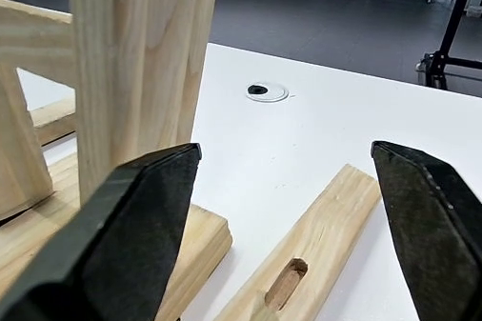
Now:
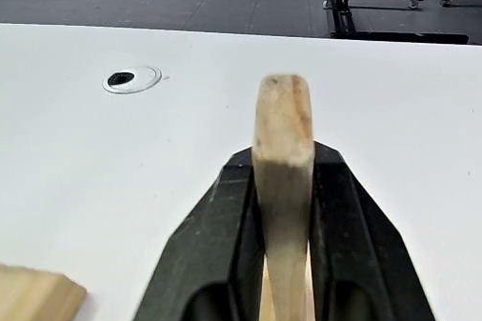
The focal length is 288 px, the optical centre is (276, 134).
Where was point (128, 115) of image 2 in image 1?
[261, 117]
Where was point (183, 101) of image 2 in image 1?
[306, 115]
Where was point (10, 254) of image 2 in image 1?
hidden
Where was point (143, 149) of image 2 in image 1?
[273, 144]
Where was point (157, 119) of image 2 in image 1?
[285, 125]
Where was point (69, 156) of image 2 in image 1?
[217, 137]
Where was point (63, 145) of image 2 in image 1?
[213, 128]
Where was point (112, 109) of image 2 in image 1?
[250, 110]
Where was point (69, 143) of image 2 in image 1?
[217, 127]
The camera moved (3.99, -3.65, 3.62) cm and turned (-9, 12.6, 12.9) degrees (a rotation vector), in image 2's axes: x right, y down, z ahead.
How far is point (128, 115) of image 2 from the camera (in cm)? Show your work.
Match in image 1: (261, 117)
Lens distortion: small
Corrected for the turn = (261, 117) rotated by (9, -12.6, -12.9) degrees = (186, 81)
Disparity in x = 186 - 128 = 58 px
Pixels from centre = 186 - 276 = -90 px
Depth = (focal length × move right - pixels from centre × move ahead) / disparity = (288 × 3.99 - (-90) × 3.62) / 58 = (1149.12 - (-325.8)) / 58 = 1474.92 / 58 = 25.4 cm
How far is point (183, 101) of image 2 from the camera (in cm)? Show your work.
Match in image 1: (306, 115)
Lens distortion: small
Corrected for the turn = (306, 115) rotated by (9, -12.6, -12.9) degrees = (232, 70)
Disparity in x = 232 - 183 = 49 px
Pixels from centre = 232 - 276 = -44 px
Depth = (focal length × move right - pixels from centre × move ahead) / disparity = (288 × 3.99 - (-44) × 3.62) / 49 = (1149.12 - (-159.28)) / 49 = 1308.4 / 49 = 26.7 cm
